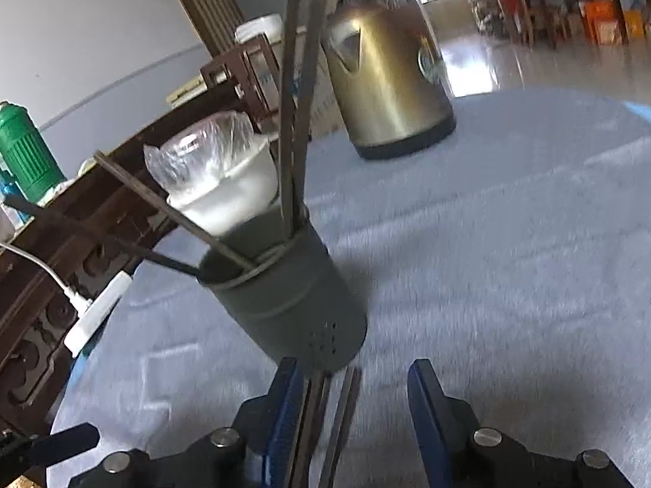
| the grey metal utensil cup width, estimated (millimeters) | 71 |
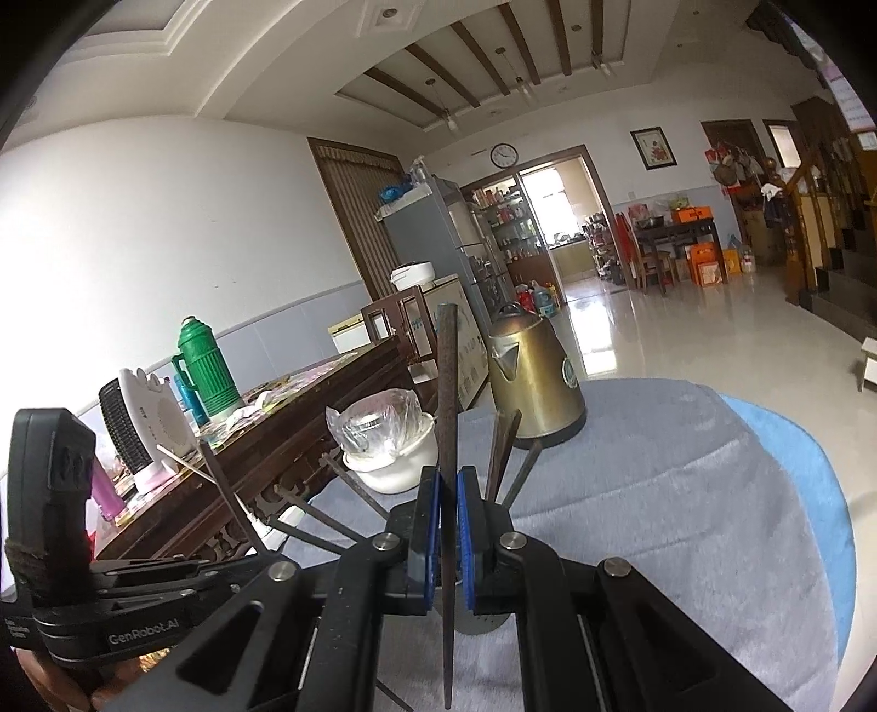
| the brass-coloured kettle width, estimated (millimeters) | 136 |
